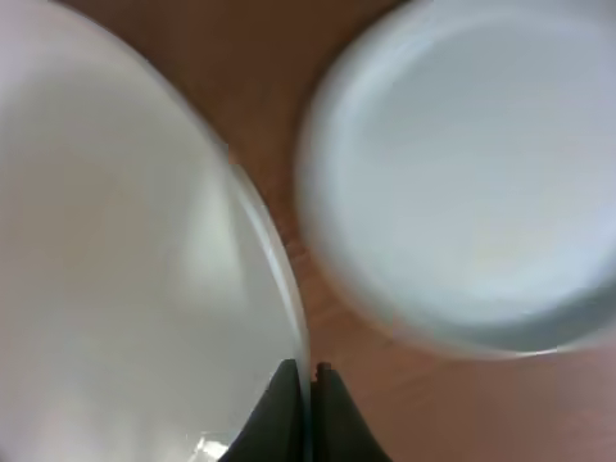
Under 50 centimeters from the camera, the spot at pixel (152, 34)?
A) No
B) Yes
B
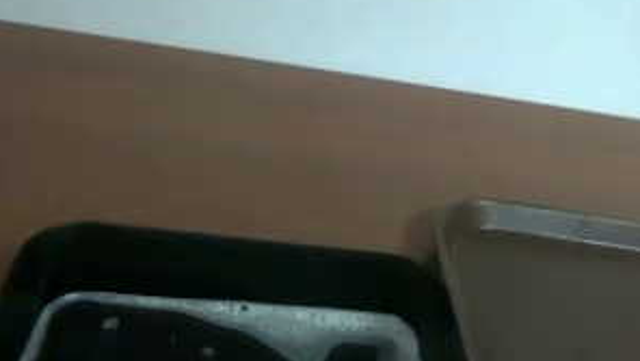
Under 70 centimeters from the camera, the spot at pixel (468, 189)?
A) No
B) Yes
B
